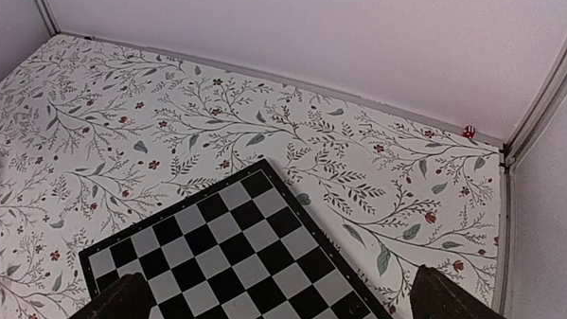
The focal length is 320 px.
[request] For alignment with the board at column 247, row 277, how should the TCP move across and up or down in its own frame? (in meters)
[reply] Left 0.030 m; down 0.195 m
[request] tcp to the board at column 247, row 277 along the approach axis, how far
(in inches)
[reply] Around 6.3 in
